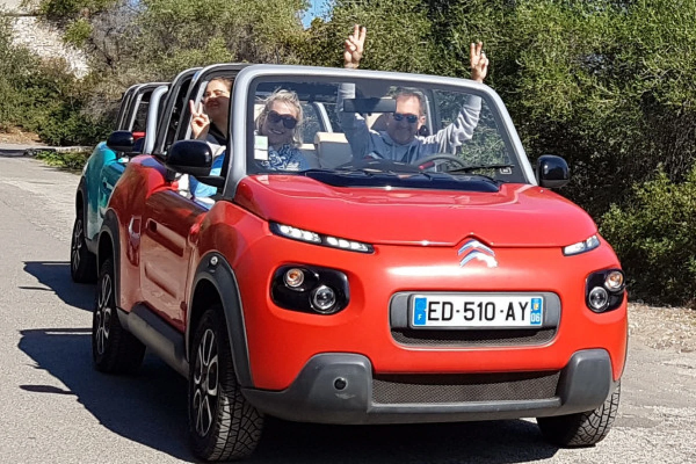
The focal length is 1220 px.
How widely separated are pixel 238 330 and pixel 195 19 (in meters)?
29.8

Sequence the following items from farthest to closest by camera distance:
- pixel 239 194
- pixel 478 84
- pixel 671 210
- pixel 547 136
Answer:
pixel 547 136 → pixel 671 210 → pixel 478 84 → pixel 239 194

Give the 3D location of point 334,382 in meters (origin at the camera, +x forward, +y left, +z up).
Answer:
(4.50, 0.05, -0.55)

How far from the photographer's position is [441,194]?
522 centimetres

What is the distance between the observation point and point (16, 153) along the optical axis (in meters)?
42.1

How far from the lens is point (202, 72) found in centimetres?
669

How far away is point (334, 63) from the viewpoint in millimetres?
19812

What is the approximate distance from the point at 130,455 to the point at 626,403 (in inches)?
114

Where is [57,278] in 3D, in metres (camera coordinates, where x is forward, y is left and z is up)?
(11.05, 2.62, -0.42)

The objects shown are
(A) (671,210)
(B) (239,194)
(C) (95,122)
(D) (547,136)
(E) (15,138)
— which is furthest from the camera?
(E) (15,138)

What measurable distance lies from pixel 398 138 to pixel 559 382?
1633 millimetres

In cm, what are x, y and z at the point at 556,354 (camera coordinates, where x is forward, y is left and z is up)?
(469, -80, -47)

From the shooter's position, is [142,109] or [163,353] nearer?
[163,353]

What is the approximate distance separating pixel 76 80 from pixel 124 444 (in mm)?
53194

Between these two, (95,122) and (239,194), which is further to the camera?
(95,122)

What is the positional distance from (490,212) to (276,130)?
4.14 ft

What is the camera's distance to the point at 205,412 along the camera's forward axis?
16.7 feet

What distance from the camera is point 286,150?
18.5 ft

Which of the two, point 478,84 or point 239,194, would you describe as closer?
point 239,194

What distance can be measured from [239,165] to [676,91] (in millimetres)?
7101

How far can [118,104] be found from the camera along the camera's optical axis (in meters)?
36.2

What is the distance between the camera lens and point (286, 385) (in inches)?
179

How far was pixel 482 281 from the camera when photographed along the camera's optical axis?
457cm
